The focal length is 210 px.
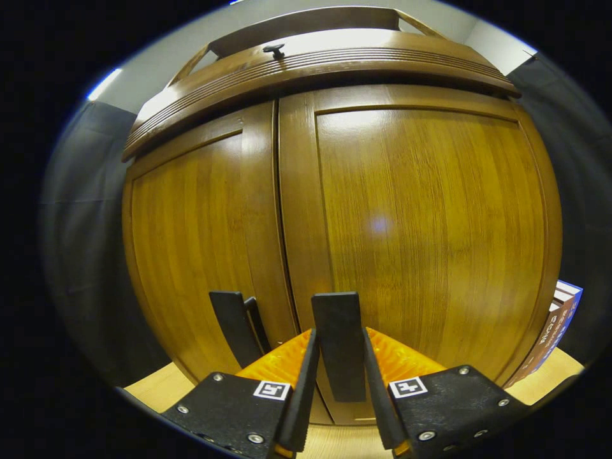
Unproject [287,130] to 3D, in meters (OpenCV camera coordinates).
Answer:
(-0.018, -0.092, 0.150)

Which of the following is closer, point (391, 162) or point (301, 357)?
point (301, 357)

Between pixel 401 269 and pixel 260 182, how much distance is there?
13.2 cm

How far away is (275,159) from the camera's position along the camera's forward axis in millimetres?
154

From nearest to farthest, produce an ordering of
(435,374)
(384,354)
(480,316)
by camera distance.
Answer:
1. (435,374)
2. (384,354)
3. (480,316)

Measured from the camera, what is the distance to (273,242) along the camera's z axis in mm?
153

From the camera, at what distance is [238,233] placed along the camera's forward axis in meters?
0.167

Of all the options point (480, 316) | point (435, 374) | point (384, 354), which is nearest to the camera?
point (435, 374)

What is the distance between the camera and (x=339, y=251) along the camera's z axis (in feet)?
0.474

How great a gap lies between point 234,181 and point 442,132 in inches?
7.20

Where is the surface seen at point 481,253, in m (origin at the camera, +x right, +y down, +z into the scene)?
(0.139, 0.021, 0.118)

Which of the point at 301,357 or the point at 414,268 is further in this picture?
the point at 414,268

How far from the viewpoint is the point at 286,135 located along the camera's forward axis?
150 mm

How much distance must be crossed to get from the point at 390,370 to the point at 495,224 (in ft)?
0.491

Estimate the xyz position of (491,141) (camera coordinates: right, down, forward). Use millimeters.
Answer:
(160, -93, 106)

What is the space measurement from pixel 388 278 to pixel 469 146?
14.3cm

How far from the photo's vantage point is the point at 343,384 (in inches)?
4.59

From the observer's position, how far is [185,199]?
0.607 ft

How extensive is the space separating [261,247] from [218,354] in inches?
7.12

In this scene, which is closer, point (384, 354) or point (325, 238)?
point (384, 354)

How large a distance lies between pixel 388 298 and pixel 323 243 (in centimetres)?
6.9

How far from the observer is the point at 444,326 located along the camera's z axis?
12.7 centimetres

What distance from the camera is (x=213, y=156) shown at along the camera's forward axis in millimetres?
175
